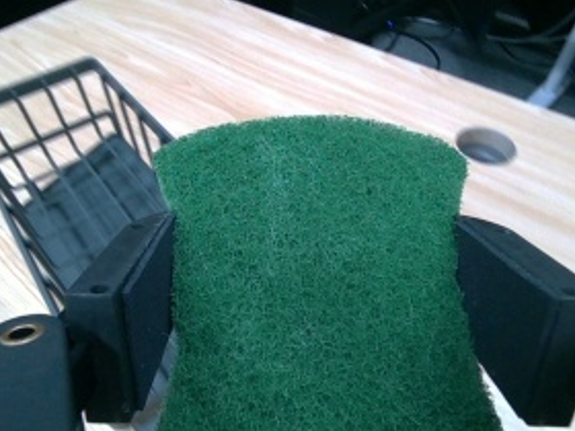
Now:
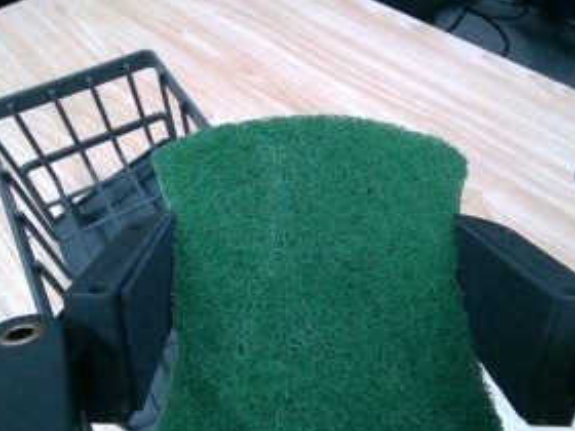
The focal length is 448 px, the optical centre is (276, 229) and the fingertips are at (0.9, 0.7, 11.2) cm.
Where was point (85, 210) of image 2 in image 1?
[50, 196]
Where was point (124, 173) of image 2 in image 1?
[78, 162]
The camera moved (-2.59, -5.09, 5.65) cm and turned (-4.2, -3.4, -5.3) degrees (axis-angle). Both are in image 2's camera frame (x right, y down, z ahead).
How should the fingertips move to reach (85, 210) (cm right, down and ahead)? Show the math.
Match in image 1: (50, 196)
Lens distortion: small
With the camera's turn undone = (50, 196) rotated by (4.2, 3.4, 5.3) degrees = (86, 145)
Shift in y = 145 − 210 = -65 px
Pixels from centre = 145 − 229 = -84 px
Depth = (focal length × move down − pixels from centre × move ahead) ÷ shift = (448 × (-5.09) − (-84) × 5.65) ÷ (-65) = (-2280.32 − (-474.6)) ÷ (-65) = -1805.72 ÷ (-65) = 27.8 cm
Right of the camera = (x − centre x) × depth ÷ focal length = (85 − 276) × 27.8 ÷ 448 = -11.9 cm
Down from the camera = (y − centre y) × depth ÷ focal length = (210 − 229) × 27.8 ÷ 448 = -1.2 cm
From the fingertips = (right, down, depth) − fingertips = (-11.9, -1.2, 27.8) − (0.9, 0.7, 11.2) = (-12.8, -1.9, 16.6) cm
Between the fingers? no
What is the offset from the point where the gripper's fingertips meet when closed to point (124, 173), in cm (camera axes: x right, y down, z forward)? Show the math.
Match in image 1: (78, 162)
Lens distortion: small
With the camera's turn undone = (78, 162) rotated by (4.2, 3.4, 5.3) degrees = (115, 113)
Shift in y = 113 − 173 = -60 px
Pixels from centre = 113 − 229 = -116 px
Depth = (focal length × move down − pixels from centre × move ahead) ÷ shift = (448 × (-5.09) − (-116) × 5.65) ÷ (-60) = (-2280.32 − (-655.4)) ÷ (-60) = -1624.92 ÷ (-60) = 27.1 cm
Right of the camera = (x − centre x) × depth ÷ focal length = (124 − 276) × 27.1 ÷ 448 = -9.2 cm
Down from the camera = (y − centre y) × depth ÷ focal length = (173 − 229) × 27.1 ÷ 448 = -3.4 cm
From the fingertips = (right, down, depth) − fingertips = (-9.2, -3.4, 27.1) − (0.9, 0.7, 11.2) = (-10.1, -4.1, 15.9) cm
Between the fingers? no
